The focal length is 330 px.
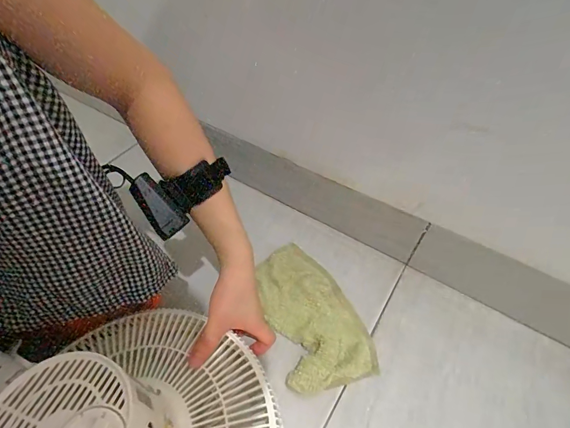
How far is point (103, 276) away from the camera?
332mm

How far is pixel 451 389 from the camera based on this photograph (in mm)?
414

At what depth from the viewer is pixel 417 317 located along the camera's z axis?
0.483 m

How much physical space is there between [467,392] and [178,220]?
411 millimetres

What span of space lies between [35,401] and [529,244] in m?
0.501

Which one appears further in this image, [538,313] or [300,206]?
[300,206]

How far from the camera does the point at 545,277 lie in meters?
0.407

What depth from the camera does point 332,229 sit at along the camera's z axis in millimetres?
578

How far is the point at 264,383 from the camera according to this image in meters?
0.356

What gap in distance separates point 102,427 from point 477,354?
44.4cm

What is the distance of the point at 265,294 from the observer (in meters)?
0.476

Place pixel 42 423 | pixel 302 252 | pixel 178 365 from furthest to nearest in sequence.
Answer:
pixel 302 252 > pixel 178 365 > pixel 42 423

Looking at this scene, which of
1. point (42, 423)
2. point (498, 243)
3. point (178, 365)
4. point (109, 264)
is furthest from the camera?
point (498, 243)

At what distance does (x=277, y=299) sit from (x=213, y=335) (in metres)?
0.124

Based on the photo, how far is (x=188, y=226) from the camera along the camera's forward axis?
57.3 cm

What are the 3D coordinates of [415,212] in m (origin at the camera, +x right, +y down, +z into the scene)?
(0.176, -0.002, 0.441)

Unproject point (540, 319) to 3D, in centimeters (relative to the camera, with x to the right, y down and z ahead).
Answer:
(35.1, 14.4, 44.8)

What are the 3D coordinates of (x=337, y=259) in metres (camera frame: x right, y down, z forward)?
(0.088, 0.077, 0.551)

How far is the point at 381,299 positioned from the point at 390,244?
0.288 feet

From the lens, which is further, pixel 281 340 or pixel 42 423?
pixel 281 340

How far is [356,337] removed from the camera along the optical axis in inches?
17.59

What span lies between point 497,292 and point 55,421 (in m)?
0.518

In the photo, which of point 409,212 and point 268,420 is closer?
point 268,420
